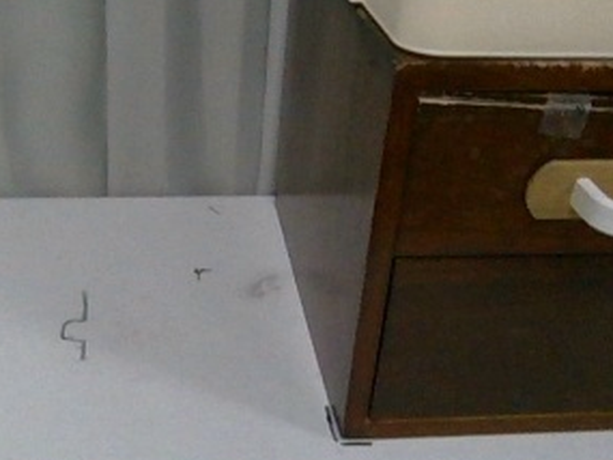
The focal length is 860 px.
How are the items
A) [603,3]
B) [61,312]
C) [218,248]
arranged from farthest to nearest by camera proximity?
[218,248], [61,312], [603,3]

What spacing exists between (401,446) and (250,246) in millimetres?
226

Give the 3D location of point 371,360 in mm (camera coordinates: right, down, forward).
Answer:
(31, 64, 432)

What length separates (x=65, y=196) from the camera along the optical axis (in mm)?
688

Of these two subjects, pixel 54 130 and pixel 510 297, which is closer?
pixel 510 297

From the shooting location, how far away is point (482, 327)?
438 mm

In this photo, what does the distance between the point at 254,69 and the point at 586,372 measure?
1.075ft

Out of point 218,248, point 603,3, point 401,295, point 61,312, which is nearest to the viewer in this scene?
point 603,3

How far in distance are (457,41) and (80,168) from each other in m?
0.40

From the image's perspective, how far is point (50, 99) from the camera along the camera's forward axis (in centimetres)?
64.1

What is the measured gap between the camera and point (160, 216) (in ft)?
2.22

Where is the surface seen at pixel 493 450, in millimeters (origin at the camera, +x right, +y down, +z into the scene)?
(98, 118, 472)

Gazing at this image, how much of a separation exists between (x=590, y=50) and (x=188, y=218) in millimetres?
371

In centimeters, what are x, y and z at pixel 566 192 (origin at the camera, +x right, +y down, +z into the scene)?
(11.5, -1.7, 40.2)

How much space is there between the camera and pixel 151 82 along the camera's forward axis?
2.106 ft

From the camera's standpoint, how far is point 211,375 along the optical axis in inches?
20.18

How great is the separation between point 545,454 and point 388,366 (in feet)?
0.34

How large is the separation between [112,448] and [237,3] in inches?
13.15

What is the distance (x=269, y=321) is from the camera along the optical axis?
567 millimetres

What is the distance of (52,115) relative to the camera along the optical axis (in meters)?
0.65

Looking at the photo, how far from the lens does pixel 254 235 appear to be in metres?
0.66

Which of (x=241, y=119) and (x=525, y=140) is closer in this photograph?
(x=525, y=140)

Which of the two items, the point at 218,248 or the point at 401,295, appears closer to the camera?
the point at 401,295
